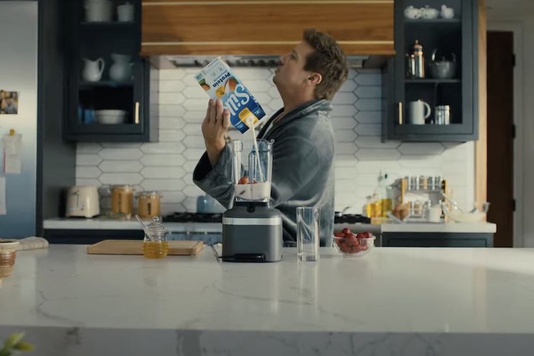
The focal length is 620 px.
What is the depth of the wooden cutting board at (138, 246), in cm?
193.4
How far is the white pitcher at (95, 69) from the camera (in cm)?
410.5
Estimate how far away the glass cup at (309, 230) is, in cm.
175.1
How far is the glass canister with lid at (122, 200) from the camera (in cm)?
424.2
